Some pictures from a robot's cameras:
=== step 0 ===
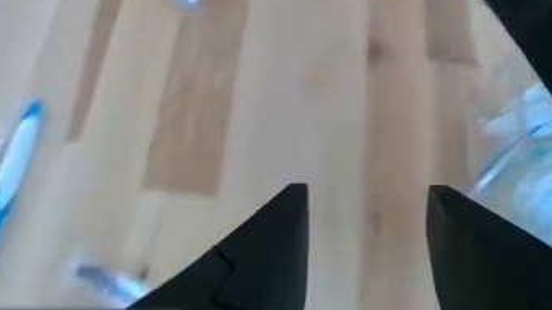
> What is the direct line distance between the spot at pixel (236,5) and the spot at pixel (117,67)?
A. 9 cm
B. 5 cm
A. 9 cm
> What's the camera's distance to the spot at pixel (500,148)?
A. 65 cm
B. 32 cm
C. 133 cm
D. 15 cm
B. 32 cm
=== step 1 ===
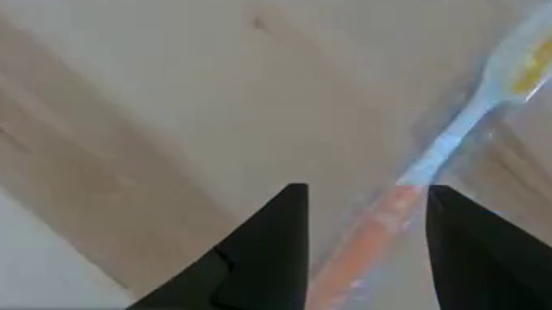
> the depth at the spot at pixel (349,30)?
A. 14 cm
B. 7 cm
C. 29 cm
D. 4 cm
A. 14 cm
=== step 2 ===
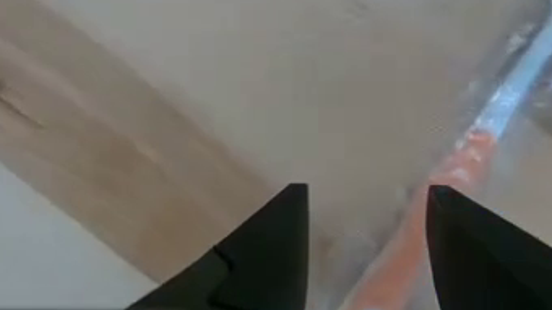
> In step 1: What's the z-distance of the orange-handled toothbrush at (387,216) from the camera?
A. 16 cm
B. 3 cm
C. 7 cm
A. 16 cm
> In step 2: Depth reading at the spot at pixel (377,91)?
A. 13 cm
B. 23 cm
A. 13 cm
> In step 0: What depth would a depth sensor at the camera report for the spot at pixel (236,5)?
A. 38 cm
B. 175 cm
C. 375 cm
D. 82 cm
A. 38 cm
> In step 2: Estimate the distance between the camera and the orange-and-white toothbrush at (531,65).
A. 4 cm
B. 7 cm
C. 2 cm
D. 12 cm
D. 12 cm
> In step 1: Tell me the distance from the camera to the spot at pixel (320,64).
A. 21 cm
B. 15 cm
B. 15 cm
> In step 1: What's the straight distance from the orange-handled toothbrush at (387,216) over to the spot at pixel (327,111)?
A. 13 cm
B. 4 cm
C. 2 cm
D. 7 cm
B. 4 cm
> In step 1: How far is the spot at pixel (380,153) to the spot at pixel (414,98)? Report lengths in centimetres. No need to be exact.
2 cm
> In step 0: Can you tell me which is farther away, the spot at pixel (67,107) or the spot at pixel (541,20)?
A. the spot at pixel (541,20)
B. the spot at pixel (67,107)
B. the spot at pixel (67,107)
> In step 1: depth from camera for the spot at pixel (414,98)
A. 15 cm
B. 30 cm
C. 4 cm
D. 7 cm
A. 15 cm
